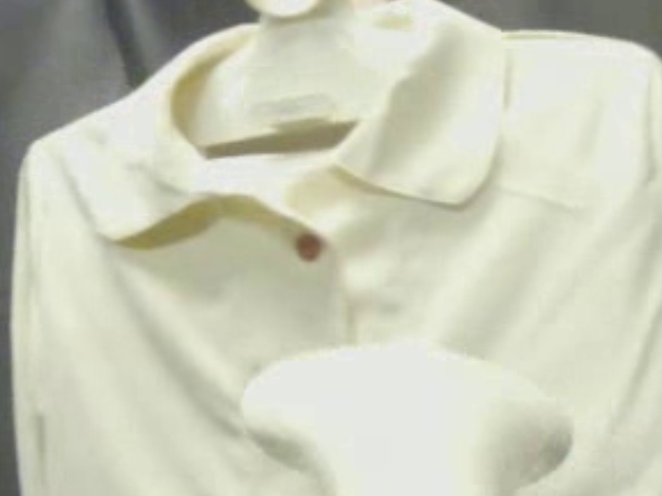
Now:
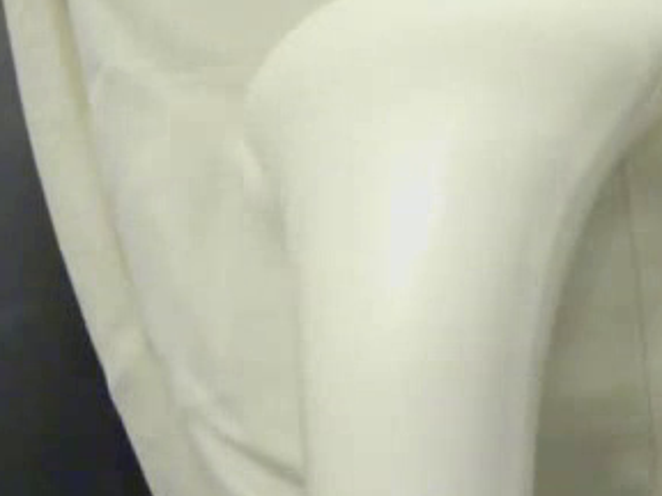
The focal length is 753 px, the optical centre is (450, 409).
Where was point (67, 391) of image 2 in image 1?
out of view
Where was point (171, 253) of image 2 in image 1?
out of view
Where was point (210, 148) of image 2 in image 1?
out of view
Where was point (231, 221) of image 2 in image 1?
out of view
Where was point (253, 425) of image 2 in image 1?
out of view
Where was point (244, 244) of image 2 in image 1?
out of view
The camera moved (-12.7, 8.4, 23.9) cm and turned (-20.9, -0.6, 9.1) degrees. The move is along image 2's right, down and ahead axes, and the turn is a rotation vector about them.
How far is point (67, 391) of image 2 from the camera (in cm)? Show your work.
In image 1: out of view, so can't triangulate
Depth by eye ≈ 35.1 cm
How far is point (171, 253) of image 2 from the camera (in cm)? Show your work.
In image 1: out of view, so can't triangulate
Depth by eye ≈ 19.4 cm
